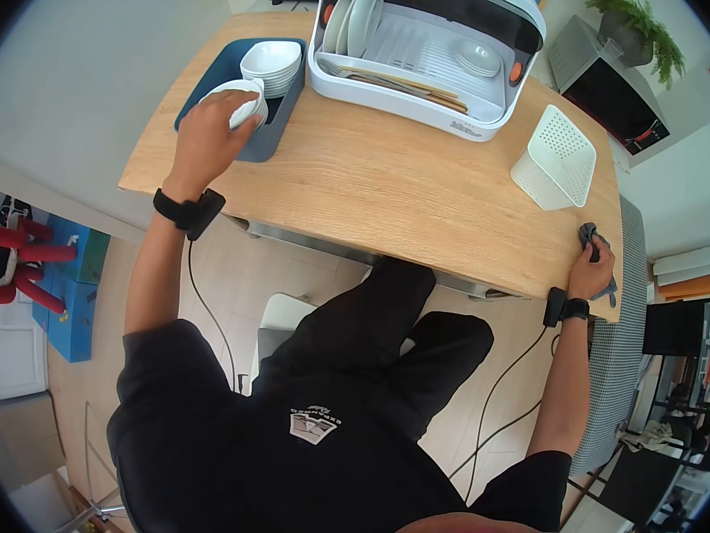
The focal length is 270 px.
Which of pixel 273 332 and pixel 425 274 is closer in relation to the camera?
pixel 273 332

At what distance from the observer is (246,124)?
0.969 feet

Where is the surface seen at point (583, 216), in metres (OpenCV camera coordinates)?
(0.526, -0.116, 0.459)

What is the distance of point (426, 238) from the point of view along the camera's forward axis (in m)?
0.415

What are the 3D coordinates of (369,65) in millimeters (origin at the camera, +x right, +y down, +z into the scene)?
(25, -354, 385)

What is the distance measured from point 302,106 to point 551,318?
0.604m

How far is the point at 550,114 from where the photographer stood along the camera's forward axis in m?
0.393

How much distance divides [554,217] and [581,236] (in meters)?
0.076

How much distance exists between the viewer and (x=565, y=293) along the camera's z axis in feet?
1.266

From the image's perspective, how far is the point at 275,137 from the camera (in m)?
0.402

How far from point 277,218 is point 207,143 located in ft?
0.591

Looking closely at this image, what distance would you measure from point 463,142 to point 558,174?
227 millimetres

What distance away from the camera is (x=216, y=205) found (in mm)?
325

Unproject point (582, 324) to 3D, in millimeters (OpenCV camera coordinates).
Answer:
(390, 100, 340)

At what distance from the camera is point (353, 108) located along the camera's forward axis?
45.2 centimetres

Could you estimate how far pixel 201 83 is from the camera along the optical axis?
1.081ft

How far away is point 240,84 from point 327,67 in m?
0.155

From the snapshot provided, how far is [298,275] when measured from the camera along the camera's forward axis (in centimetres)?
113.7

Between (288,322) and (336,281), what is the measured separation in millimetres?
527
